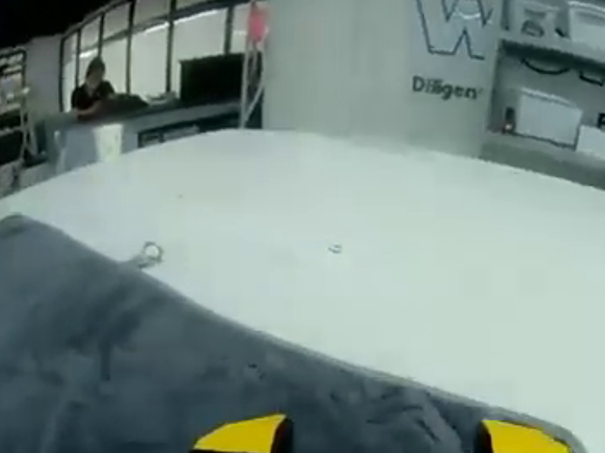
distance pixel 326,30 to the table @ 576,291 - 265 cm
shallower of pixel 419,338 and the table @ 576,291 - pixel 419,338
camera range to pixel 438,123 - 234 cm
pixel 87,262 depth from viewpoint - 31 cm
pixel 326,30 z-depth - 243 cm
